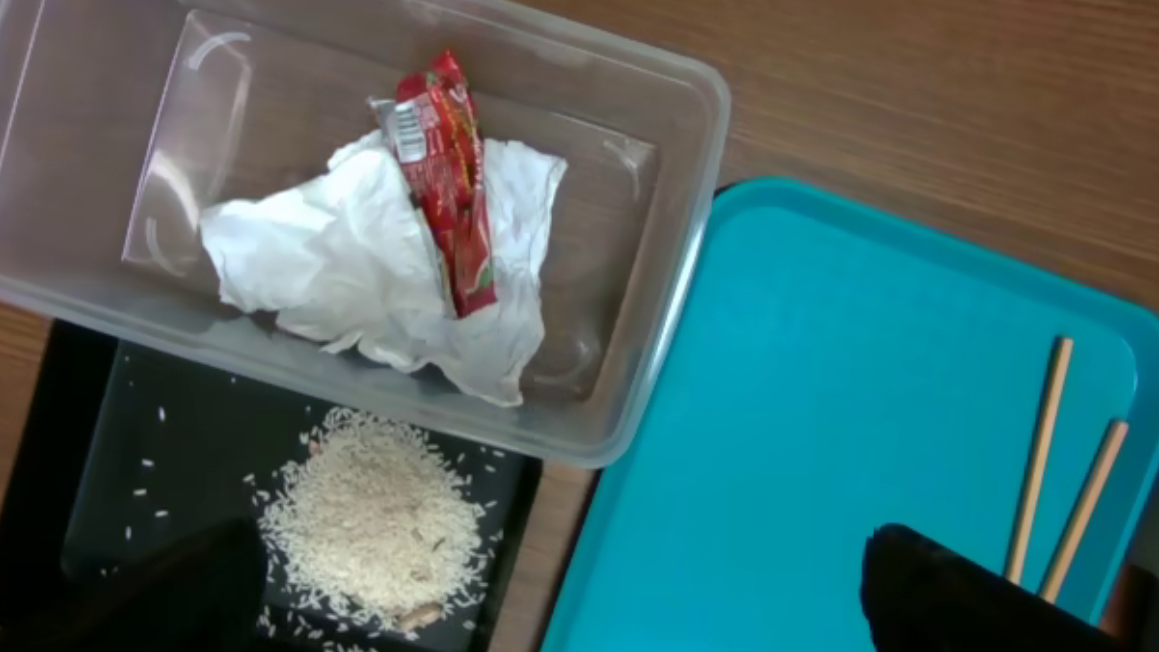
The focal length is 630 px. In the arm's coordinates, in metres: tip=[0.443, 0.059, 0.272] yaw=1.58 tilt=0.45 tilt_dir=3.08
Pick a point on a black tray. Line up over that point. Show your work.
Black tray: at (130, 406)
Going straight down, the gripper lands at: (550, 379)
Error right in the picture ≈ -0.247 m
Error up in the picture ≈ -0.018 m
Picture right, in the arm's axes = (cos(yaw), sin(yaw)) = (cos(1.58), sin(1.58)) = (-0.009, 1.000)
Picture up, in the arm's axes = (-sin(yaw), cos(yaw)) = (-1.000, -0.009)
Move = error right · picture right + error up · picture up = -0.247 · (-0.009, 1.000) + (-0.018) · (-1.000, -0.009) = (0.020, -0.247) m
New position = tip + move = (0.443, 0.059) + (0.020, -0.247) = (0.463, -0.188) m
Length of the move = √(0.020² + (-0.247)²) = 0.248 m
Lined up before moving (within 0.02 m)? 0.248 ≥ 0.02, so no
